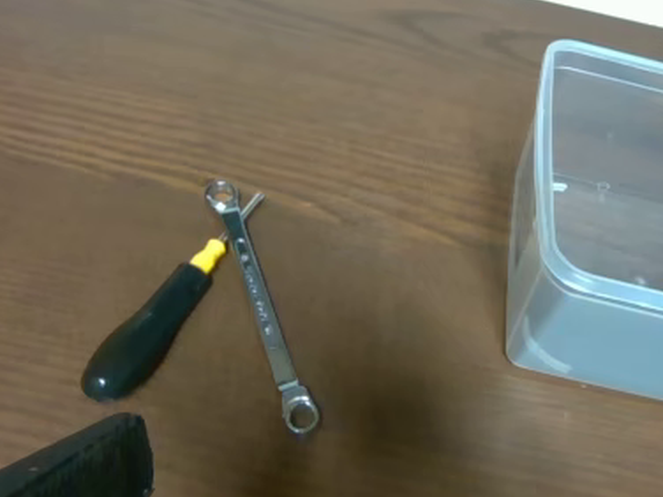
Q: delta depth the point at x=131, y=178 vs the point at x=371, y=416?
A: 10.1 cm
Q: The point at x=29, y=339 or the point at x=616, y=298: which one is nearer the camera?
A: the point at x=616, y=298
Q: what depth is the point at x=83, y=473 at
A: 8.7 cm
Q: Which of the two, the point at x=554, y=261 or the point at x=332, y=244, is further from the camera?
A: the point at x=332, y=244
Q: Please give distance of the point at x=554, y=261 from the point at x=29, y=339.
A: 25.7 cm
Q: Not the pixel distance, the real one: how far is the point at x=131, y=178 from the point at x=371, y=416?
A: 21.7 cm
